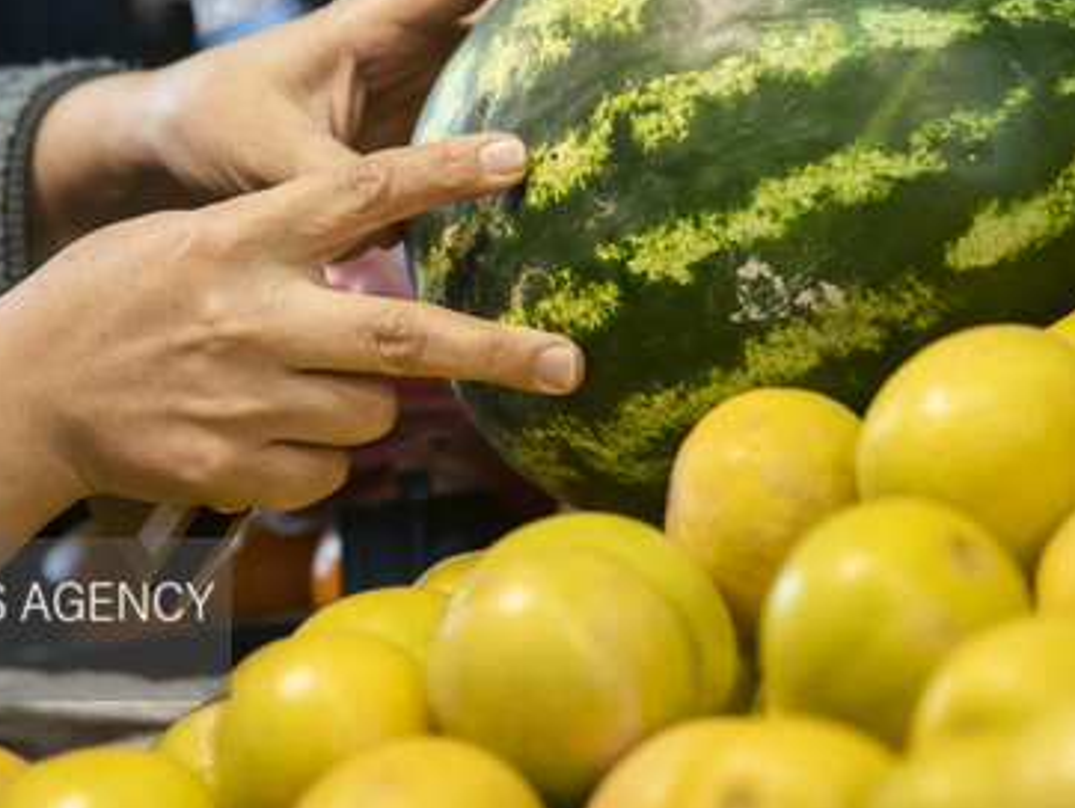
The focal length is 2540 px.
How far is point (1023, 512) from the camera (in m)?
0.65
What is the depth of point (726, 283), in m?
0.79
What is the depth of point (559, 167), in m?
0.82
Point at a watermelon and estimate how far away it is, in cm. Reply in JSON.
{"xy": [812, 129], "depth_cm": 78.5}
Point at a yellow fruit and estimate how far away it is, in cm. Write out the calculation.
Position in the image: (880, 610)
Edges: (767, 693), (990, 533)
Apparent span = √((990 − 767)² + (693 − 533)²) = 274 px
Actual span ≈ 6.6 cm
Depth = focal length × actual span / apparent span = 2540 × 6.6 / 274 = 61.2 cm
